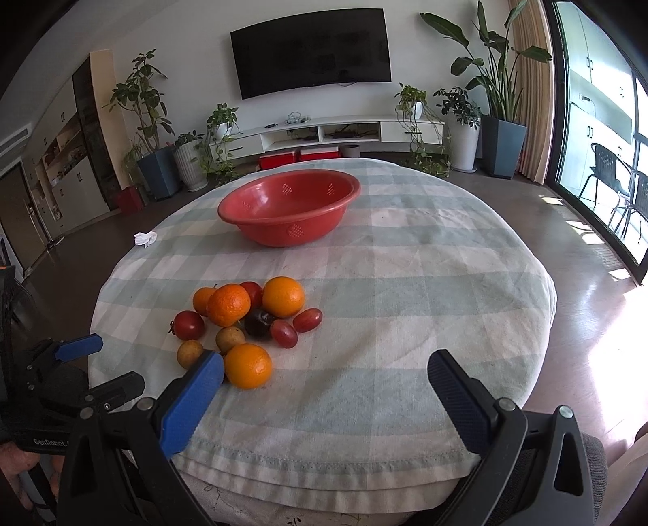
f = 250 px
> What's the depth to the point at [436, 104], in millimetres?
The point at [436, 104] sits about 1645 mm away.
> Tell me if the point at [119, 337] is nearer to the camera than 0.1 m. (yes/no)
No
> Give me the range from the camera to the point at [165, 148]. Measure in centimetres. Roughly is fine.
It's roughly 187 cm from the lens.
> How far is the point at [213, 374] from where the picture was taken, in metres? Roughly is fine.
Roughly 0.09 m.
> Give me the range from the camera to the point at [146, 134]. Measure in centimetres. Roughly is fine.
I'd say 172 cm.
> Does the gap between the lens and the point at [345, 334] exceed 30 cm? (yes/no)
No
